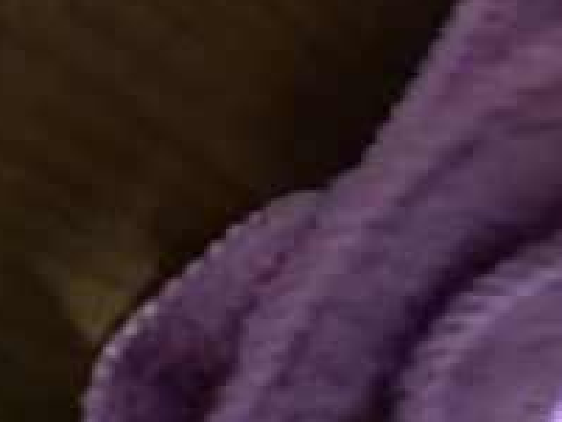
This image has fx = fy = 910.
viewer distance to the surface at 191,342 (millimetres): 97
the surface at 272,211 to the surface at 546,306 dist (millimetres): 30
depth to the surface at 62,163 (millimetres): 91
